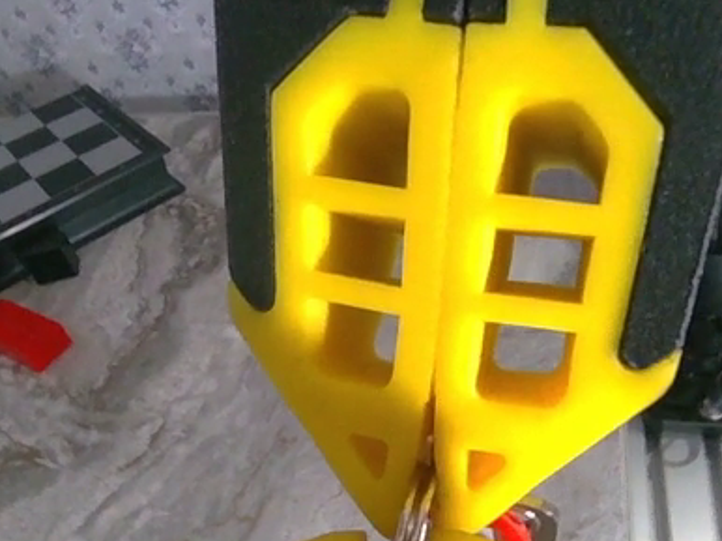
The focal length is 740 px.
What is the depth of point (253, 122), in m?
0.079
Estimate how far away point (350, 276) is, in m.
0.084
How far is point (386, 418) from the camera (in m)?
0.087
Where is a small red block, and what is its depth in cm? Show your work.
Position in the image: (14, 332)
Edge pixels: (10, 357), (32, 311)
Size in the image = √((32 - 10)² + (357 - 311)²) = 51 px
Physical size ≈ 3.4 cm
Depth = focal length × physical size / size in the image = 740 × 3.4 / 51 = 49.3 cm
